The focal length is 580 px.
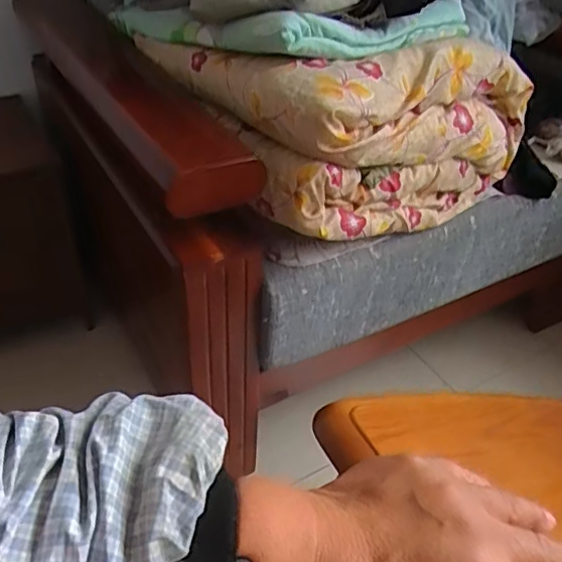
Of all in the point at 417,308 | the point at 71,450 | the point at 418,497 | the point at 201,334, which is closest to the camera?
the point at 71,450

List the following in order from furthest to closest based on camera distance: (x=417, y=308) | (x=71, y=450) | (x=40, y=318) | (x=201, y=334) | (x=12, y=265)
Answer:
(x=40, y=318) > (x=12, y=265) > (x=417, y=308) > (x=201, y=334) > (x=71, y=450)

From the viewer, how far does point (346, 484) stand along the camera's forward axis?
0.29m

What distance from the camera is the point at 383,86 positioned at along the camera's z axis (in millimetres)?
625

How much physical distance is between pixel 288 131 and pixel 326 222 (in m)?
0.11

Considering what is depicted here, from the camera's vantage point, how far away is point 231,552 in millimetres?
238

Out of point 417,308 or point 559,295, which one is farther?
point 559,295

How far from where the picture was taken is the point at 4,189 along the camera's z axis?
2.981 feet

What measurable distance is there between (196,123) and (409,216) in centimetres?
31.3

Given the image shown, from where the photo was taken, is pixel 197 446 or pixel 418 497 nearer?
pixel 197 446

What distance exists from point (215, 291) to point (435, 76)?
36.1 centimetres

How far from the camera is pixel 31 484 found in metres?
0.22

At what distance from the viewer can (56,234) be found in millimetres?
1033

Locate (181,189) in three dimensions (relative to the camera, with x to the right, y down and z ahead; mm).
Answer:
(-99, -91, 575)

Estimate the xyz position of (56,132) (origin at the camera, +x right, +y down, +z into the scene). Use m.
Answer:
(-0.418, -0.277, 1.076)

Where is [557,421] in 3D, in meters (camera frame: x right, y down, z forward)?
(0.224, 0.114, 0.468)

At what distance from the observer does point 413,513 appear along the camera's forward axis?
26.4 centimetres

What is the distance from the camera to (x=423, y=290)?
866 millimetres

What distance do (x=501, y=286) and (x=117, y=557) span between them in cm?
90.7

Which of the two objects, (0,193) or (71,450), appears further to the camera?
(0,193)

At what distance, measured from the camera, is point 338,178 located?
25.01 inches

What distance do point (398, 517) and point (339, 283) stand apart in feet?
1.65

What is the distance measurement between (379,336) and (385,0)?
477 millimetres
